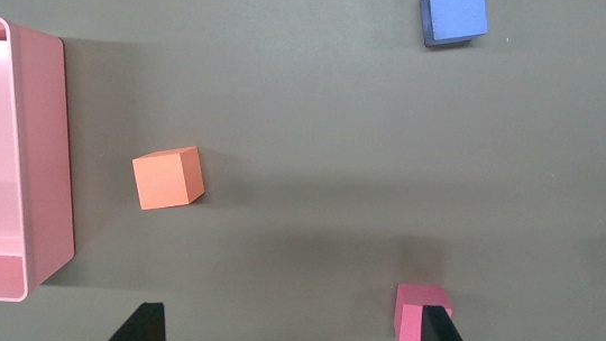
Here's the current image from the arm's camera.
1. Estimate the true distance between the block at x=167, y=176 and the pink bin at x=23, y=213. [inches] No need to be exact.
about 6 in
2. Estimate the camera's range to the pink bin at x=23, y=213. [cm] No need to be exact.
about 49 cm
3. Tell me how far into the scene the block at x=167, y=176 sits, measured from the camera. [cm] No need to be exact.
about 51 cm
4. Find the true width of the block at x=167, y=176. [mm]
about 78 mm
